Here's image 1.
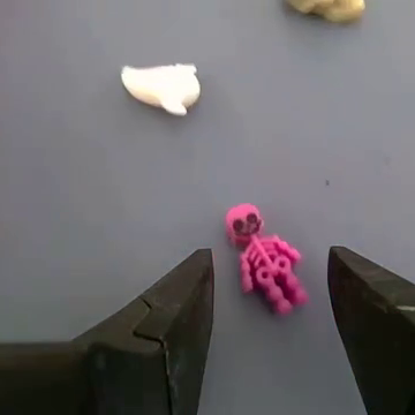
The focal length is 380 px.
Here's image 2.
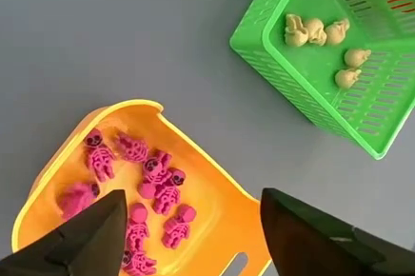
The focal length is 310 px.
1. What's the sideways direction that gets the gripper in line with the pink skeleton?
Left
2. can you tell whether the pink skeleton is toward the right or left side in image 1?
Right
